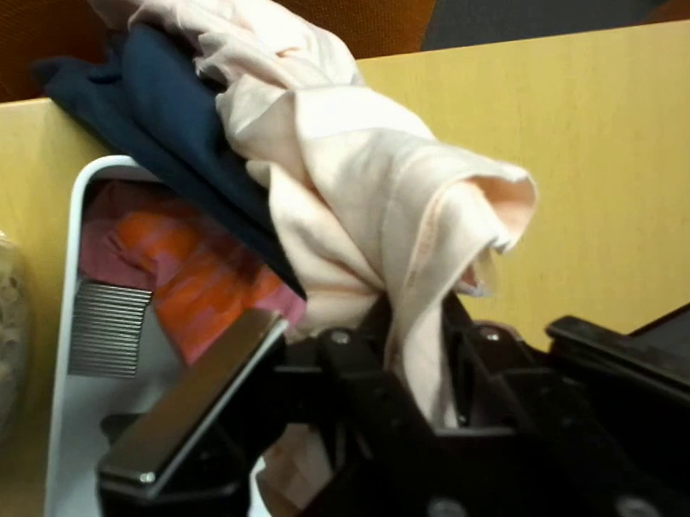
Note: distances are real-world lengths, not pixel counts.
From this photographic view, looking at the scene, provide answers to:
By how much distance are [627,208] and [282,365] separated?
2.510 feet

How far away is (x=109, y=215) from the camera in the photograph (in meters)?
0.39

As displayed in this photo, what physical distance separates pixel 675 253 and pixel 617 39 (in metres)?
0.35

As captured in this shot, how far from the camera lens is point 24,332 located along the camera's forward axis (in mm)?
374

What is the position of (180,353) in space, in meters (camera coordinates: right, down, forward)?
(-0.131, 0.076, 0.415)

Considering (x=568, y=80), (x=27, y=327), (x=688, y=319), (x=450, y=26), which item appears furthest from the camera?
(x=450, y=26)

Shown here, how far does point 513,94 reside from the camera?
631mm

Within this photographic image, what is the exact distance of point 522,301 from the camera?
69.1 centimetres

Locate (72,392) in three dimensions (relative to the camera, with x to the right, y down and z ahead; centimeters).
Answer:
(-22.5, 11.1, 42.8)

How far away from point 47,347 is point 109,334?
73mm

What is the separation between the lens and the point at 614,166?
733mm

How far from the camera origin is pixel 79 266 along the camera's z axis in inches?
15.22

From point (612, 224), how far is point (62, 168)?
68.6 cm

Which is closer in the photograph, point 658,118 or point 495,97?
point 495,97

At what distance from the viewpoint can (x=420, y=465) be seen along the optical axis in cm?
7.9

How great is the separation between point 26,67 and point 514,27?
1.21 m

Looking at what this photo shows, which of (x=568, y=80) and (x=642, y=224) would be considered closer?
(x=568, y=80)

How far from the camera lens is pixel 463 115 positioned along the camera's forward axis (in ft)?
1.98

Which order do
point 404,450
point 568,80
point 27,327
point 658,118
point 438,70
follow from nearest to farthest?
point 404,450, point 27,327, point 438,70, point 568,80, point 658,118

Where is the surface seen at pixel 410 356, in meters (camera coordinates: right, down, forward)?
(0.017, 0.026, 0.138)

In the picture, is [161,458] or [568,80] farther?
[568,80]

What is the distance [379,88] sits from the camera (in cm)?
54.9

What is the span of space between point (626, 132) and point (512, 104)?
209 millimetres
